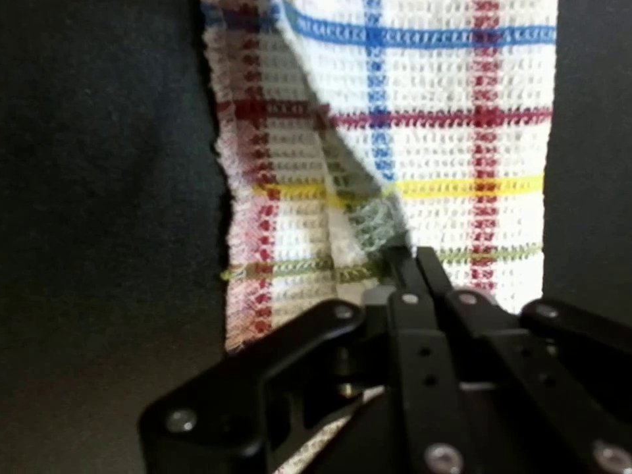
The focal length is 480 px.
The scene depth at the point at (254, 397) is 92 millimetres.
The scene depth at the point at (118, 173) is 150 millimetres.
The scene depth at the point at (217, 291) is 166 millimetres.
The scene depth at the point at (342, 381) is 122 millimetres.
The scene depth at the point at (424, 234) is 187 millimetres.
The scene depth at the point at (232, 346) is 168 millimetres.
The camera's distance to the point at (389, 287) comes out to 151 millimetres.
